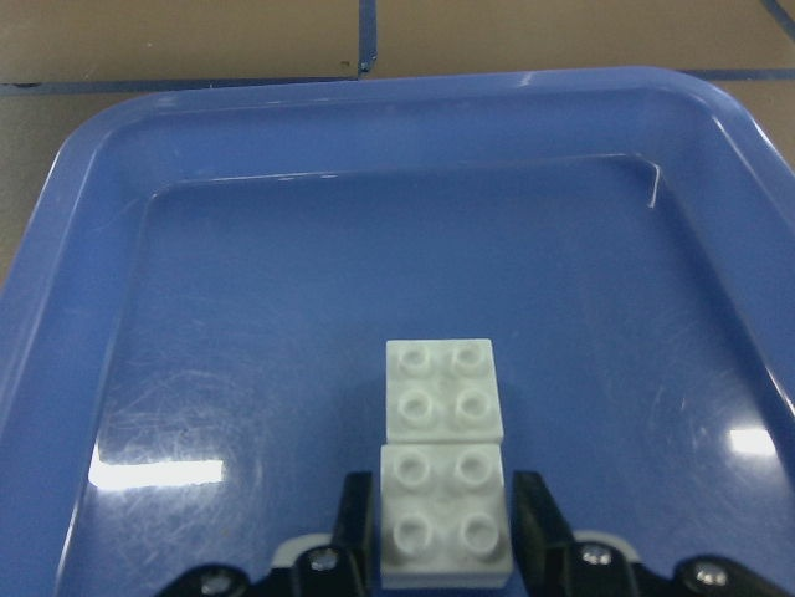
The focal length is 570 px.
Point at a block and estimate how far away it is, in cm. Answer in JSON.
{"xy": [442, 401], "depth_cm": 16.1}
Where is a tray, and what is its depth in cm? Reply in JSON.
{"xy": [230, 248], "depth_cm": 22.3}
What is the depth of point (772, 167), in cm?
20.3
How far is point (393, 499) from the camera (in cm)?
14.4
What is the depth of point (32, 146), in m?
0.264
